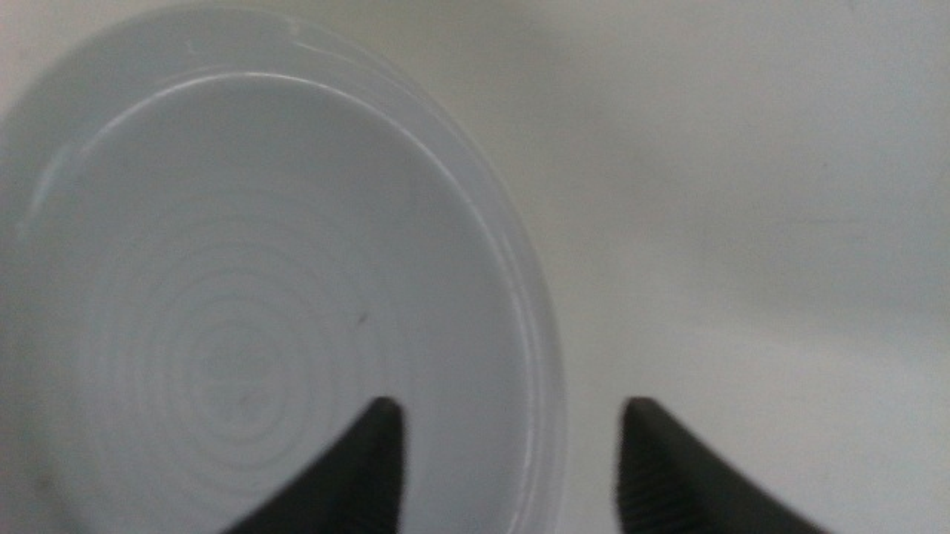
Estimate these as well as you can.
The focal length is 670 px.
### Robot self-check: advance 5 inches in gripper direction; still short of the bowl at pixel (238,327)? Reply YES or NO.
NO.

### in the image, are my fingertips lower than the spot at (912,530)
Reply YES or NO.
NO.

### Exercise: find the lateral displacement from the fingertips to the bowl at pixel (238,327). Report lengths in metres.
0.073 metres left.

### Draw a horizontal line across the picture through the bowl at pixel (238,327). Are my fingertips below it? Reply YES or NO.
YES.

